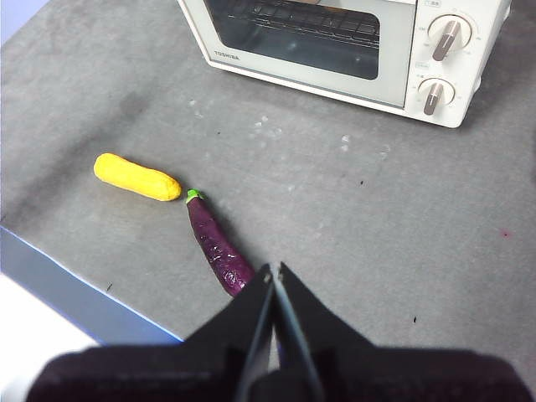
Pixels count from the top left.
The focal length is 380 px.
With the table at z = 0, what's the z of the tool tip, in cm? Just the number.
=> 28.2
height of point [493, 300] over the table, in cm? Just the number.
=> 0.0
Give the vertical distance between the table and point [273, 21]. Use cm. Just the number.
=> 9.3
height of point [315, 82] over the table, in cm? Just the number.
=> 4.2
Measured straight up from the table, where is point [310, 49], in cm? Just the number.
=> 8.7
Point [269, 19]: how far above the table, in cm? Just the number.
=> 9.2
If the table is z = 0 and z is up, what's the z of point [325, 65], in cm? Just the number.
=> 7.2
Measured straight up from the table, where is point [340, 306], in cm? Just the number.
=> 0.0
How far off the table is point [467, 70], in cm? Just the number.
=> 11.7
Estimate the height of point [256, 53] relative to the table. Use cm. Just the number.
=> 6.8
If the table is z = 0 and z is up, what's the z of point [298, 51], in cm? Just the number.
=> 8.0
